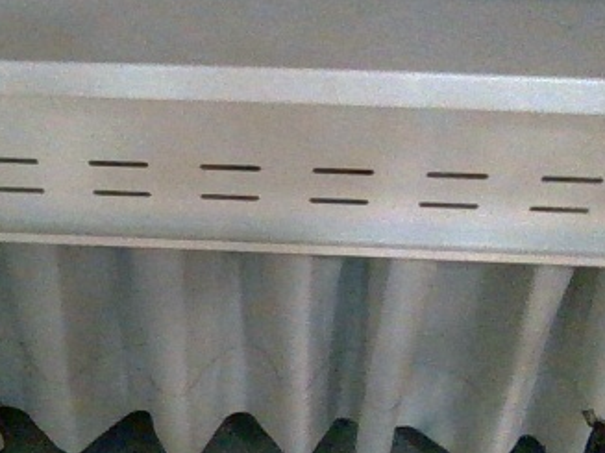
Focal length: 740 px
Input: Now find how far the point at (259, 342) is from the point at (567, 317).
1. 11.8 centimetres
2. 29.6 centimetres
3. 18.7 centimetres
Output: 2.
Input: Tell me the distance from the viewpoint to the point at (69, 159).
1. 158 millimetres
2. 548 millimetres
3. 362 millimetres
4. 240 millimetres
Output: 2.
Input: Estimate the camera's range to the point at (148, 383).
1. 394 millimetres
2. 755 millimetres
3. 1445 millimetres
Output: 2.
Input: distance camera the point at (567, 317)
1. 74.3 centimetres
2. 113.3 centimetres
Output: 1.
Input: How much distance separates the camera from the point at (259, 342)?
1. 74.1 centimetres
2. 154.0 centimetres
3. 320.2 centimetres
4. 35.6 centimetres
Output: 1.
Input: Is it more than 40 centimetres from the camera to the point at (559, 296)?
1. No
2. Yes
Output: 2.
